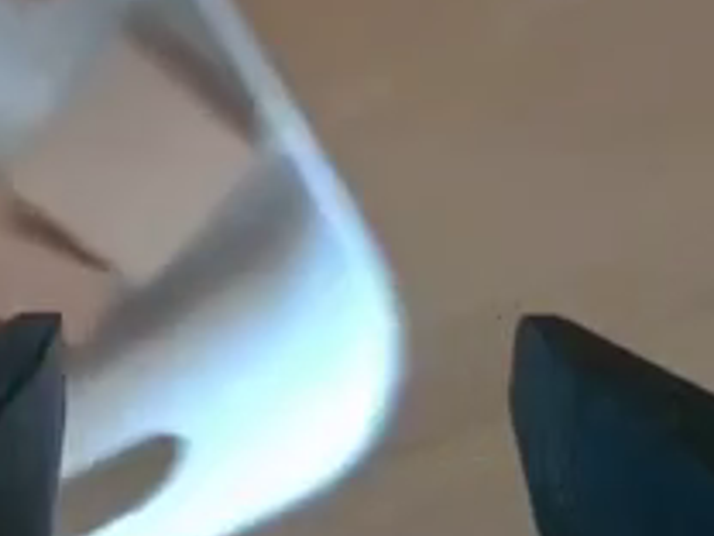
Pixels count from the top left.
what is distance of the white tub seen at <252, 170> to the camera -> The camera is 206 mm from the white tub seen at <252, 170>.
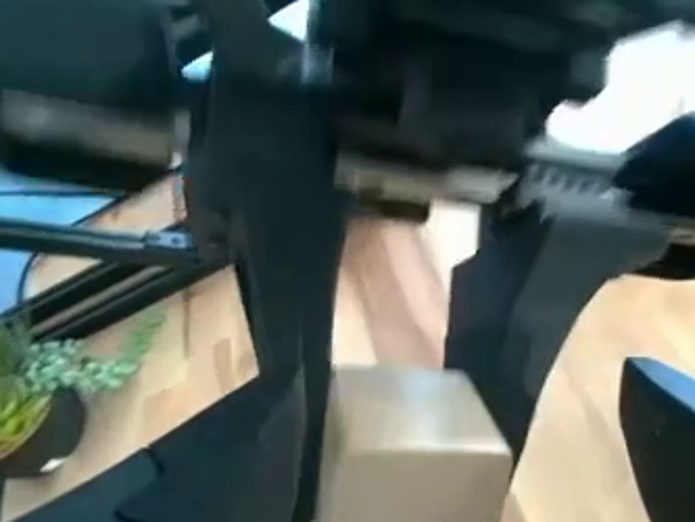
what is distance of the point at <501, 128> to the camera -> The camera is 141 mm from the point at <501, 128>.
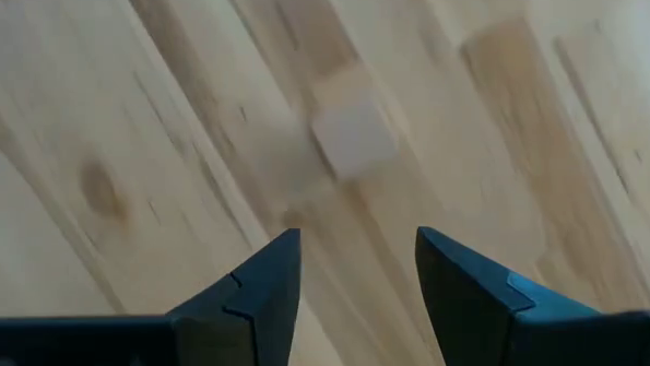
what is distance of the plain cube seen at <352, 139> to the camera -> The camera is 186 mm from the plain cube seen at <352, 139>.
